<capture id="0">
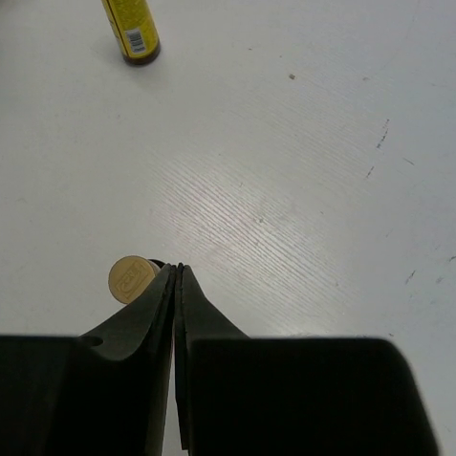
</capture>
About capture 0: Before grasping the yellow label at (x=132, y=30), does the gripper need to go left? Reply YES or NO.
YES

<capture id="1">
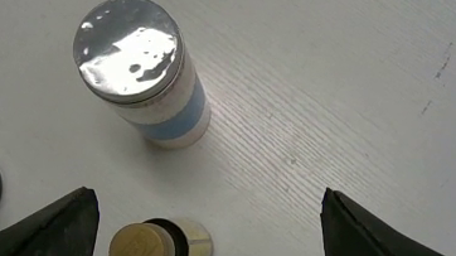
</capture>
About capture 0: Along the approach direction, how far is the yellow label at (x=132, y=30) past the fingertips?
roughly 29.9 centimeters

